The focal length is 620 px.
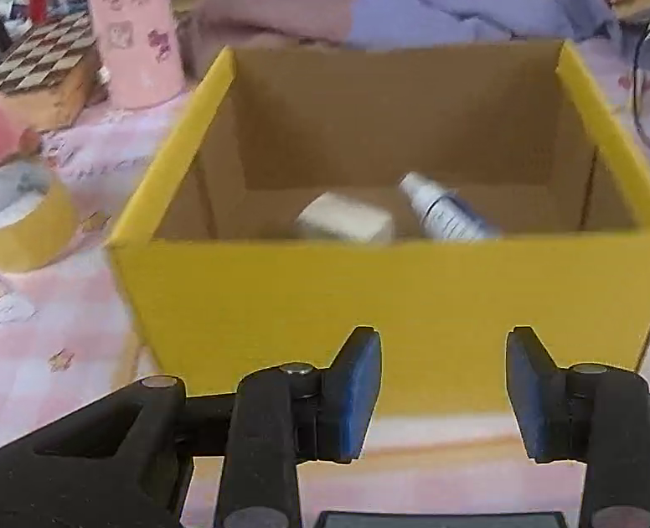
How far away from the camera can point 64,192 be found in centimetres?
43.3

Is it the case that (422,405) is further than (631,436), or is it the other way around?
(422,405)

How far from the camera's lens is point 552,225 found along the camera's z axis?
418 mm

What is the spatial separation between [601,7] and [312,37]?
340 millimetres

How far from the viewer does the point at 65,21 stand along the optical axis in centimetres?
75.3

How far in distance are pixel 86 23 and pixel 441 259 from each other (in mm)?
668

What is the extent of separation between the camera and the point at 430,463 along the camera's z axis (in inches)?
11.48

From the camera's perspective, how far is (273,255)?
0.244 meters

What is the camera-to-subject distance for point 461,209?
387 millimetres

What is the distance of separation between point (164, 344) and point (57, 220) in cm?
19.5

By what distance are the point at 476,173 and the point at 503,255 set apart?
232 millimetres

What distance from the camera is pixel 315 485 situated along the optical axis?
290mm

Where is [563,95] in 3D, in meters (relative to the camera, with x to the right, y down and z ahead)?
(0.159, -0.112, 0.389)

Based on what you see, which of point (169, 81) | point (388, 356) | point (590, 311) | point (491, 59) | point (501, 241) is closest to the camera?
point (501, 241)

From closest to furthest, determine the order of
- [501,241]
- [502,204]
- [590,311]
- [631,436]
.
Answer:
1. [631,436]
2. [501,241]
3. [590,311]
4. [502,204]

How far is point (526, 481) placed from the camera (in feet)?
0.908

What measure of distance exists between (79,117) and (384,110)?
362mm

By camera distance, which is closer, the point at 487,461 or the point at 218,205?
the point at 487,461

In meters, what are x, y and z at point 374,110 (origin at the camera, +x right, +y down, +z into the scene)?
(0.033, -0.107, 0.429)

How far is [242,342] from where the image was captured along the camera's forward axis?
28.1 cm

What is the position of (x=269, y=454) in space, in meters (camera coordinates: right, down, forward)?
(-0.007, 0.023, 0.074)

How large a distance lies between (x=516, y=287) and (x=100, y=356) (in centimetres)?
25.2

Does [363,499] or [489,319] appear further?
[363,499]
